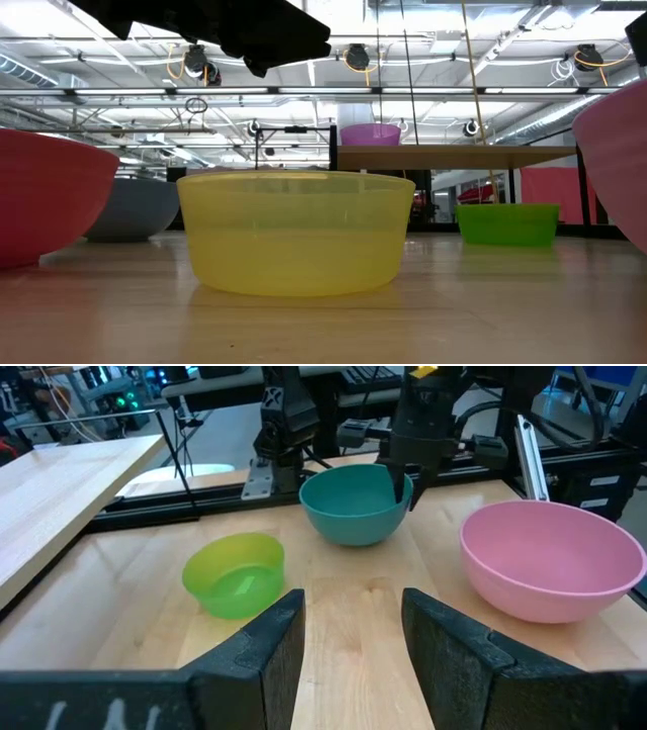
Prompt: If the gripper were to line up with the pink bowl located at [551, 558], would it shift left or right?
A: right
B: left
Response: A

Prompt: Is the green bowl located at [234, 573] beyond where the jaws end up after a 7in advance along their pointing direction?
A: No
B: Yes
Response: B

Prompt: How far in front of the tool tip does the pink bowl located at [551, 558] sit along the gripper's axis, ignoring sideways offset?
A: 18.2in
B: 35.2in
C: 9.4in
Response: C

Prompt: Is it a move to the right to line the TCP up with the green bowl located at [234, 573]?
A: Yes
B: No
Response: B

